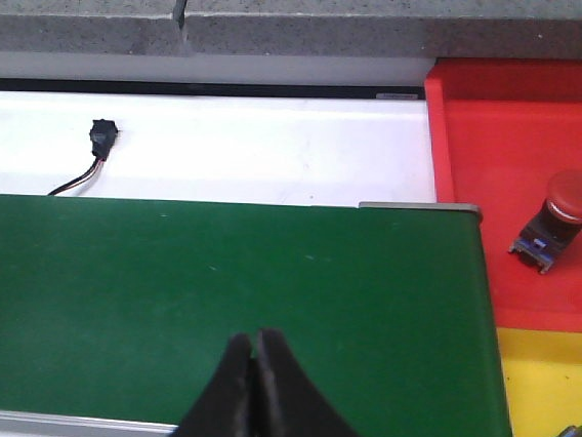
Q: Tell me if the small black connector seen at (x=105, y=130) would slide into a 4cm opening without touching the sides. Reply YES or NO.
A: YES.
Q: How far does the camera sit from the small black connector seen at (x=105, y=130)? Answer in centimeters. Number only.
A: 47.1
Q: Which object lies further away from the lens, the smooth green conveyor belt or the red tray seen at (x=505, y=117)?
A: red tray
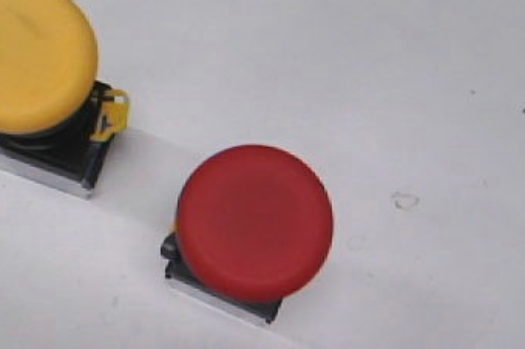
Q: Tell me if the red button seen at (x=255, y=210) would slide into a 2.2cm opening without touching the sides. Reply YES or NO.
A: NO.
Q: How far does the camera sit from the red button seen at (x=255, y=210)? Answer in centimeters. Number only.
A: 18.1
